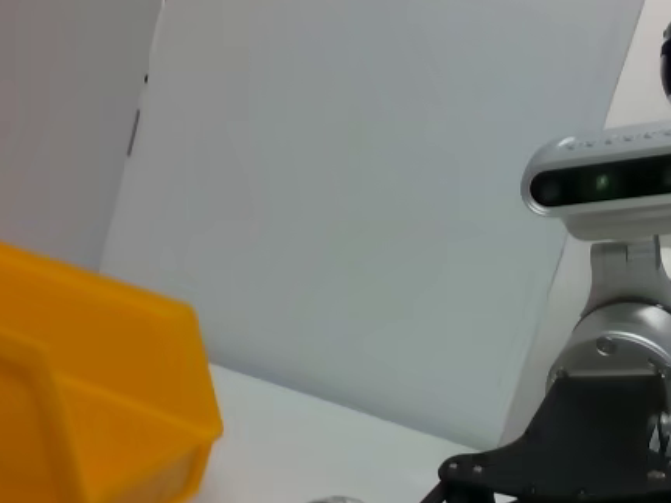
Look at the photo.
Input: Please tell me the depth of the point at x=550, y=266 as seen from the camera. Report lengths in mm.
Output: Maybe 800 mm.
Input: Give the depth of the yellow bin @ x=24, y=437 relative to the camera. Report lengths in mm.
Output: 387 mm from the camera.
Input: What is the distance between the camera and the point at x=78, y=59? Report lengths in mm.
Output: Approximately 755 mm.
Input: Tell me if the point at x=437, y=157 is beyond 430 mm from the camera. Return a boolean.
Output: true
